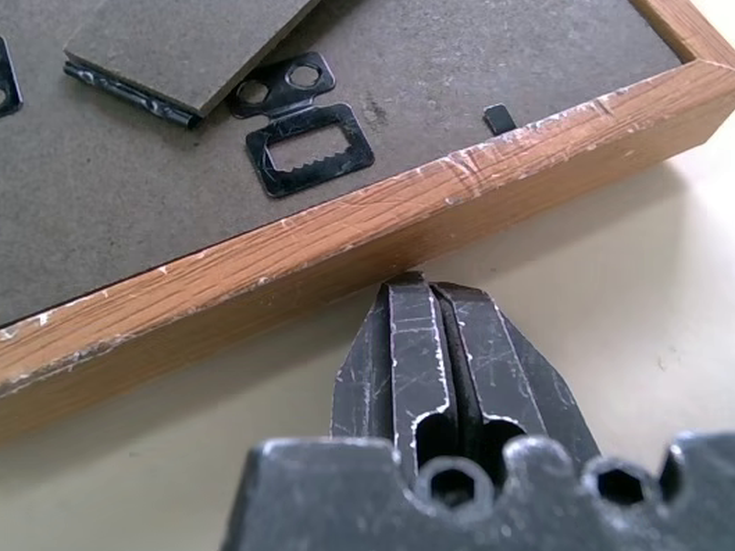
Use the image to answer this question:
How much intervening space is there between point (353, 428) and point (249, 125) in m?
0.067

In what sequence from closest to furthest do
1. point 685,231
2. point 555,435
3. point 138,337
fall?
point 555,435
point 138,337
point 685,231

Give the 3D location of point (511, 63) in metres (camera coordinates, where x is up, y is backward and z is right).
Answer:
(0.043, -0.109, 0.029)

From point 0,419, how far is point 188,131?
59 millimetres

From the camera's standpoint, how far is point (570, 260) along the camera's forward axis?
0.392ft

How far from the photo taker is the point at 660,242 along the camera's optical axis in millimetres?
121

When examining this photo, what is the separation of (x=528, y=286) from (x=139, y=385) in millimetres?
80

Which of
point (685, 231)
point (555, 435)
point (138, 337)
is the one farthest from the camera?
point (685, 231)

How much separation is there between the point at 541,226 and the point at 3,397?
0.348 feet

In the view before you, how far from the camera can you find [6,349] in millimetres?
85

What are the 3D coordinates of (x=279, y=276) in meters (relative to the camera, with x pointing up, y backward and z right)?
(0.000, -0.090, -0.014)

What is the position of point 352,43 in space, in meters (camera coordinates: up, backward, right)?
(0.048, -0.114, -0.003)

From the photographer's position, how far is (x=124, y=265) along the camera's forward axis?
0.307 feet

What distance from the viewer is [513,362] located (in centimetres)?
7.0

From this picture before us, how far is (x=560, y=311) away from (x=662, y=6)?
66 millimetres

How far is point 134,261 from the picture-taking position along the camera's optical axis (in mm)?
94

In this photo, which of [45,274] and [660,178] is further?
[660,178]

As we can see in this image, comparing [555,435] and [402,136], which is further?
[402,136]

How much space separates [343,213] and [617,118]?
0.053m

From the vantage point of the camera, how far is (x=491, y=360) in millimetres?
70

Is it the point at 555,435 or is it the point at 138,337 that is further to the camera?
the point at 138,337

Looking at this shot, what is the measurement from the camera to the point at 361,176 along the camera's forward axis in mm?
99

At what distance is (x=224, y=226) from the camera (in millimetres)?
96
